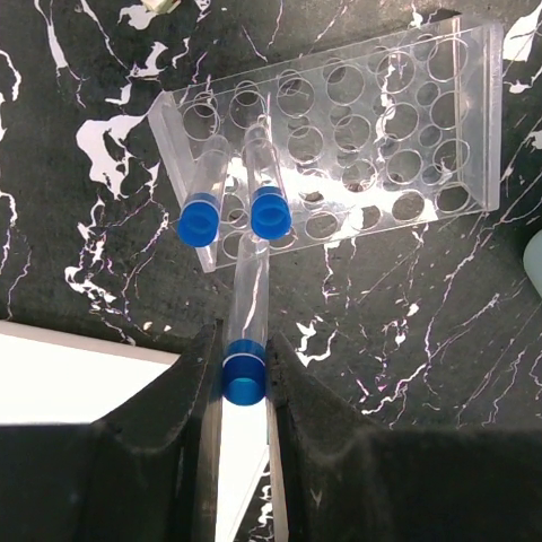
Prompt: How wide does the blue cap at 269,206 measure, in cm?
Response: 1.2

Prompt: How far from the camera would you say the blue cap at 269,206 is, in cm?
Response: 15.4

